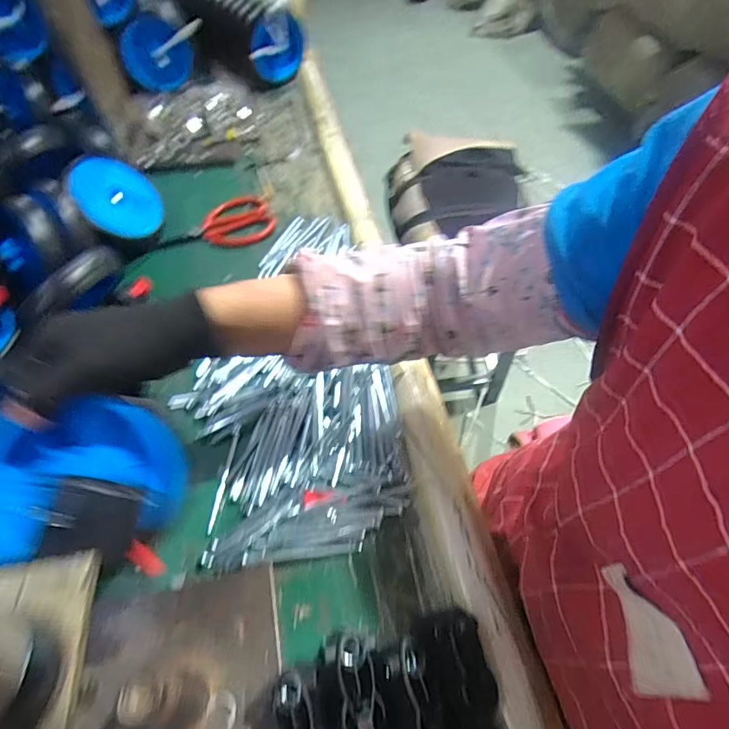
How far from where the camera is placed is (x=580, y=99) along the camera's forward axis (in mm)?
2247

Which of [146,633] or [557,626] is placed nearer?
[557,626]

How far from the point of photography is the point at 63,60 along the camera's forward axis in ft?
2.589

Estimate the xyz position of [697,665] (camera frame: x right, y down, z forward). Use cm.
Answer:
(15.9, 14.4, 21.7)

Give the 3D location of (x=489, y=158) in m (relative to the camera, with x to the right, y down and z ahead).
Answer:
(0.273, -0.450, 0.992)

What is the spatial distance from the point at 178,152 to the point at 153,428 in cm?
66.6

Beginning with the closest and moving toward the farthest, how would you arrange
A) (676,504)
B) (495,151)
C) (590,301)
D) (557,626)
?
1. (676,504)
2. (590,301)
3. (557,626)
4. (495,151)

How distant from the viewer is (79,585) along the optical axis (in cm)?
19.5

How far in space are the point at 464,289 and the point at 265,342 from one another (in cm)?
15.0

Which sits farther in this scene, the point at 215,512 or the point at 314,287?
the point at 215,512

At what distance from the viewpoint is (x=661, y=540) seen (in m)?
0.216

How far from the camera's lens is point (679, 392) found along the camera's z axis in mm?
206

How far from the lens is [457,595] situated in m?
0.351

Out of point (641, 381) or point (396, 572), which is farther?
point (396, 572)

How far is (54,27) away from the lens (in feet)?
2.417

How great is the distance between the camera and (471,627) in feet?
1.063

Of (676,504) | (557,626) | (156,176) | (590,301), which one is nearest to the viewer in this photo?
(676,504)

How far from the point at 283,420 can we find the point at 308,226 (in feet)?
1.078

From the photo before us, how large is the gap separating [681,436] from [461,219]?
78.8 centimetres

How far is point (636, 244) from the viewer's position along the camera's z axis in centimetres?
22.0

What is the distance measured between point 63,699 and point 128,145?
0.846m

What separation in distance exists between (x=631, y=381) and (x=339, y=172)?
629 millimetres

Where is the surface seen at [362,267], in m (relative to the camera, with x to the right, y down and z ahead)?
(-0.002, -0.072, 0.339)
